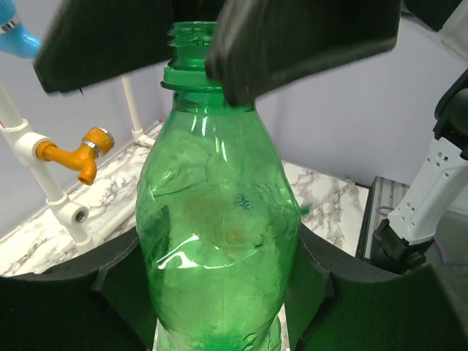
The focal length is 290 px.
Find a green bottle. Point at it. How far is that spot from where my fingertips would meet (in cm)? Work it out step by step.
Where the fingertips would meet: pixel (223, 215), depth ~ 14.9 cm
Green bottle: pixel (218, 211), depth ~ 8.2 cm
Forward = object depth - fingertip depth = 8.2 - 14.9 = -6.7 cm
Right of the fingertips ~ 0.2 cm
Down from the fingertips ~ -1.0 cm
Straight-line distance = sqrt(forward**2 + right**2 + down**2) = sqrt((-6.7)**2 + 0.2**2 + (-1.0)**2) = 6.8 cm
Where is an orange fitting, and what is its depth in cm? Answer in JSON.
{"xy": [98, 142], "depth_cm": 39.8}
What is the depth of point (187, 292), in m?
0.087
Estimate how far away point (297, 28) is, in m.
0.073
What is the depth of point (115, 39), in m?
0.124
